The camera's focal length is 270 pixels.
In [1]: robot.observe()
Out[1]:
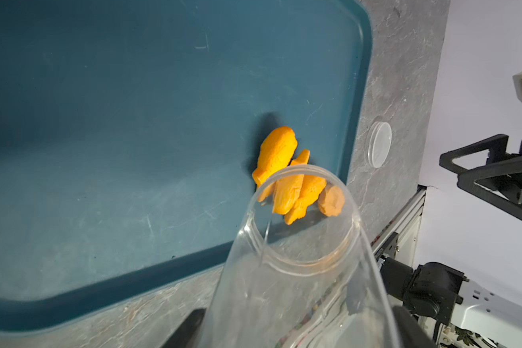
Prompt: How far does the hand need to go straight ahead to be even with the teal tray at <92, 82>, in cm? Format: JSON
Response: {"estimate_cm": 6.6}

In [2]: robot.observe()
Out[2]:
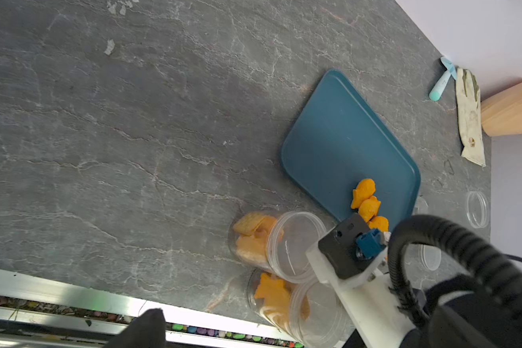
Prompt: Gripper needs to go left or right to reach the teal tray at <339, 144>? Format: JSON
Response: {"estimate": "right"}

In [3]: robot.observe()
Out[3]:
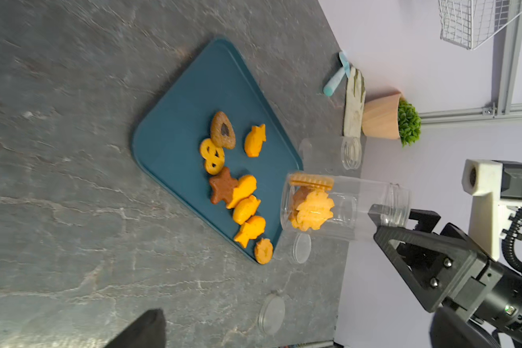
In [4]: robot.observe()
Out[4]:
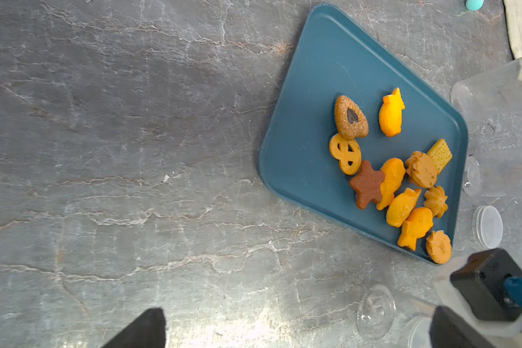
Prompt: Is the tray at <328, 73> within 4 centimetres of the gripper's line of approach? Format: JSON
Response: {"estimate": false}

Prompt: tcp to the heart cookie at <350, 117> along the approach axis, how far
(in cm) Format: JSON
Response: {"estimate_cm": 23.7}

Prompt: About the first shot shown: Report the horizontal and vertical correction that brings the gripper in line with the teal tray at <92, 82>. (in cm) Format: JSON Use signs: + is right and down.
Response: {"right_cm": -9.2, "down_cm": -6.7}

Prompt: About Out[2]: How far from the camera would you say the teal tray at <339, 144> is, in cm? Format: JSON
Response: {"estimate_cm": 46.5}

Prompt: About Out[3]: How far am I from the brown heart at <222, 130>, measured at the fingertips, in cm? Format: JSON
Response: {"estimate_cm": 31.8}

